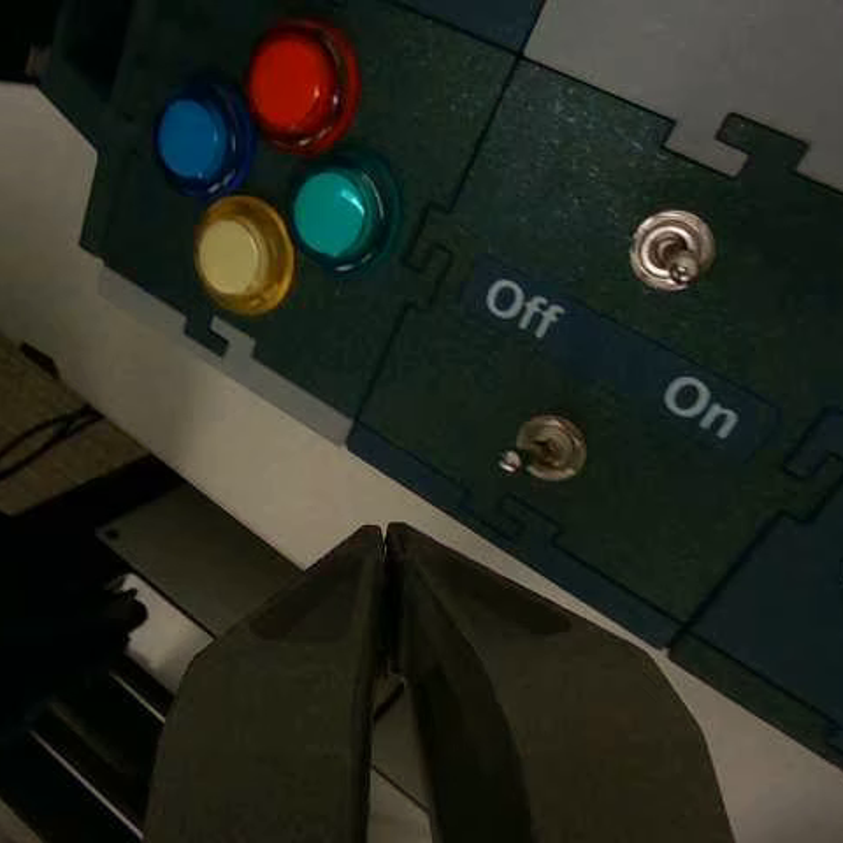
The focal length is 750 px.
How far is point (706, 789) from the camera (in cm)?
6.9
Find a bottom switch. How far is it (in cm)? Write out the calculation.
Position in the image: (548, 450)
Edges: (516, 440), (586, 455)
Size in the image = sqrt((586 - 516)^2 + (455 - 440)^2) = 72 px
True size: about 1.7 cm
Distance = focal length * true size / size in the image = 750 * 1.7 / 72 = 17.7 cm
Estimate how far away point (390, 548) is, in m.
0.13
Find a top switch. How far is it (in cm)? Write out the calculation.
Position in the image: (671, 250)
Edges: (671, 209), (671, 290)
Size in the image = 290 - 209 = 81 px
True size: about 1.7 cm
Distance = focal length * true size / size in the image = 750 * 1.7 / 81 = 15.7 cm
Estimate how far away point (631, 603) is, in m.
0.19
